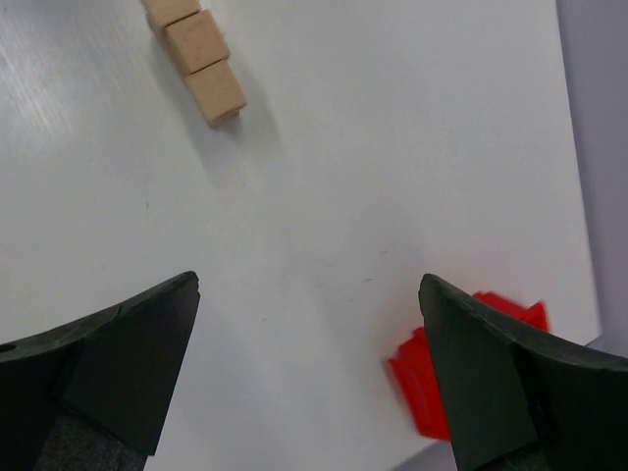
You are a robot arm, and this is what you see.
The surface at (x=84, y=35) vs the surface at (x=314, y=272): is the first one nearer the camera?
Yes.

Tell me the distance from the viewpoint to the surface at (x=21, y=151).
314 millimetres.

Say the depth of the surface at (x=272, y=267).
397 millimetres.

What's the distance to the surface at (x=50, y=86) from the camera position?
312 millimetres.

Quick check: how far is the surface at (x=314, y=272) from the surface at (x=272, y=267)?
46 millimetres.

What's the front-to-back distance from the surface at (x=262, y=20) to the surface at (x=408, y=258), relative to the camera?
92 millimetres.

